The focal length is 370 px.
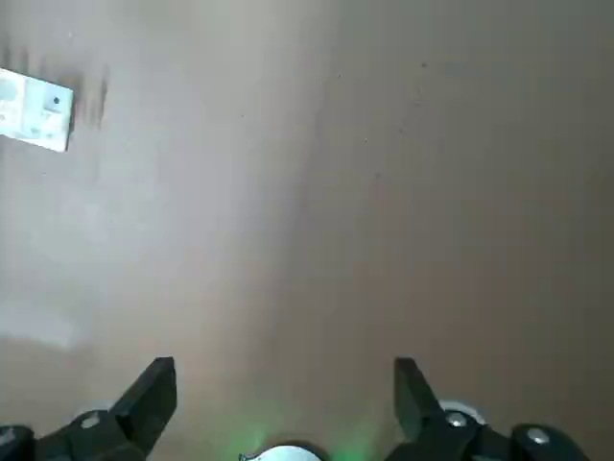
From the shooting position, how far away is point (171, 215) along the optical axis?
0.599m

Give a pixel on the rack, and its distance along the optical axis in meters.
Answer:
(36,110), 0.578 meters

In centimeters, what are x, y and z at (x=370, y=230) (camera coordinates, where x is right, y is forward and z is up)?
(9.7, 58.1, 0.3)

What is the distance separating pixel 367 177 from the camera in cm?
56.6

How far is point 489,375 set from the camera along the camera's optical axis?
0.612 metres

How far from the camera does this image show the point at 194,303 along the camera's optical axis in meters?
0.625

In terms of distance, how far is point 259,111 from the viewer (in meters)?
0.559

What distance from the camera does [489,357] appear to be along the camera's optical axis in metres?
0.607

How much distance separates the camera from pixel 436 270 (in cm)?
58.5

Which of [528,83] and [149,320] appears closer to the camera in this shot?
[528,83]

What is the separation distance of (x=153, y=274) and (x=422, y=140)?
1.580ft

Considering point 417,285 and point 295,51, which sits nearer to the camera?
point 295,51

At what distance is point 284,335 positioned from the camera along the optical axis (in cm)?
62.4

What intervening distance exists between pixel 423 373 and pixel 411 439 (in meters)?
0.597

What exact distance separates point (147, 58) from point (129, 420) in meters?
0.583

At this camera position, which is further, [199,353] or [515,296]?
[199,353]

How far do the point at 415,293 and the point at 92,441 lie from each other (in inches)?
21.88

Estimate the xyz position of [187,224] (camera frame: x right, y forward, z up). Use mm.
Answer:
(-195, 600, 13)
